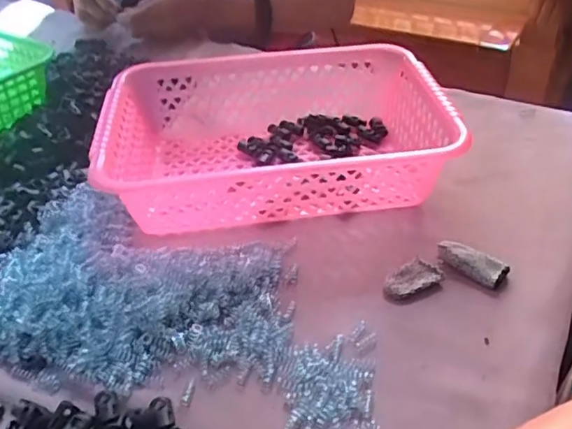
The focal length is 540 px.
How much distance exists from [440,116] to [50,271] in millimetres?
344

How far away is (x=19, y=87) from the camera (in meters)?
0.615

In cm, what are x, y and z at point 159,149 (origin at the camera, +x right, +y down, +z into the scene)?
(-13.5, -6.9, 57.2)

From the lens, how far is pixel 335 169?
0.418 meters

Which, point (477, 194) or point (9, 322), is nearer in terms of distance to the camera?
point (9, 322)

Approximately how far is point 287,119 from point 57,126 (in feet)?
0.810

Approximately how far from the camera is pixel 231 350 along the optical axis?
0.371 m

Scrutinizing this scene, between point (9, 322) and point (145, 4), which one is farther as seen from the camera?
point (145, 4)

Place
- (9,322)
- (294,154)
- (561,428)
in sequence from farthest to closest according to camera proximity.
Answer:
(294,154)
(9,322)
(561,428)

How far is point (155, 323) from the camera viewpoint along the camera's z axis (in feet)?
1.245

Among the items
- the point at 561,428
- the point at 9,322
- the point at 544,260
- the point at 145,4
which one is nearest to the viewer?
the point at 561,428

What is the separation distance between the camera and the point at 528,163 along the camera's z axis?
532 mm

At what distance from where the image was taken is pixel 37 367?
0.366 meters

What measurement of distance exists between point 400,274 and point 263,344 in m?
0.121

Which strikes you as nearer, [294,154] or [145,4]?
[294,154]

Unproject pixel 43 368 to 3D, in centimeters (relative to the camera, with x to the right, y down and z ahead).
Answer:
(-16.5, 10.5, 36.5)

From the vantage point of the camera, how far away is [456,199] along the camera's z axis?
1.648 ft

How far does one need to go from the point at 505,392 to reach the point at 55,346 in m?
0.300

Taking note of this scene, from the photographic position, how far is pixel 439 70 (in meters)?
1.572

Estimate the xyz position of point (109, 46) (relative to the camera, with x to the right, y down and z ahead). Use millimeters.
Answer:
(-279, -266, 851)

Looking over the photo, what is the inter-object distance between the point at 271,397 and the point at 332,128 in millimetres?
327

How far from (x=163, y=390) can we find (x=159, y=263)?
10.1 cm

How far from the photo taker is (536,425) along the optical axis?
24.2 centimetres
